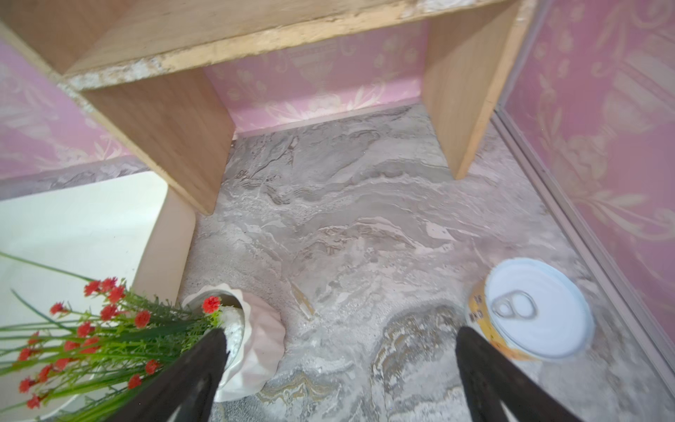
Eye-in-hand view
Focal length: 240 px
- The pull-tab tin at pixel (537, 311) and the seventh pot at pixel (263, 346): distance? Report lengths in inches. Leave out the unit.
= 9.2
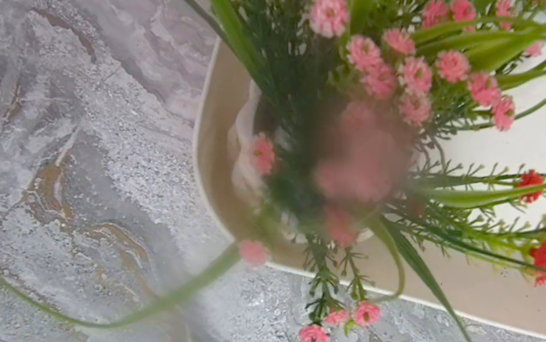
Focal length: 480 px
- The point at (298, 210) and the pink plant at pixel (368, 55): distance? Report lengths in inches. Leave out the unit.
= 1.9
